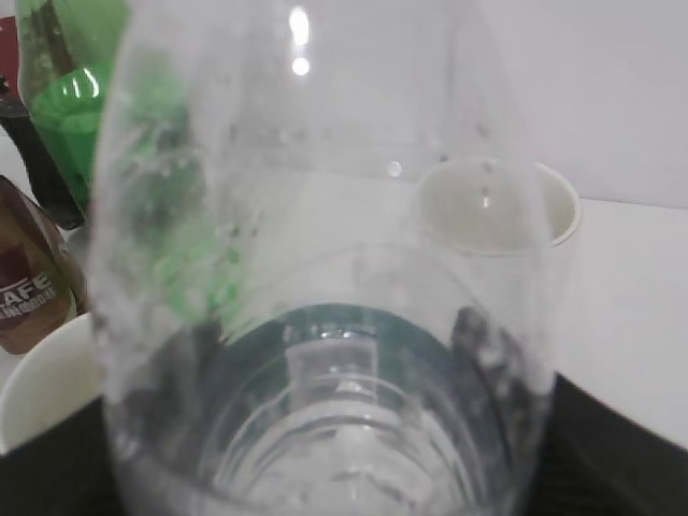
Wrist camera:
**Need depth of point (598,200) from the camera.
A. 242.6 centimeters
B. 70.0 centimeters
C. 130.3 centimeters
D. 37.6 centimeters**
D

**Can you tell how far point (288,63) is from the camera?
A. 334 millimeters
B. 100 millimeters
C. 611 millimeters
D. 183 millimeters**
A

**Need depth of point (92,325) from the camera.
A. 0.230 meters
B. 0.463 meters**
A

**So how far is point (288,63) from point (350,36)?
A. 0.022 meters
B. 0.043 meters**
B

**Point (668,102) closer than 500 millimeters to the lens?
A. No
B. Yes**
B

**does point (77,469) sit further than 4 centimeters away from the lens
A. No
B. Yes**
B

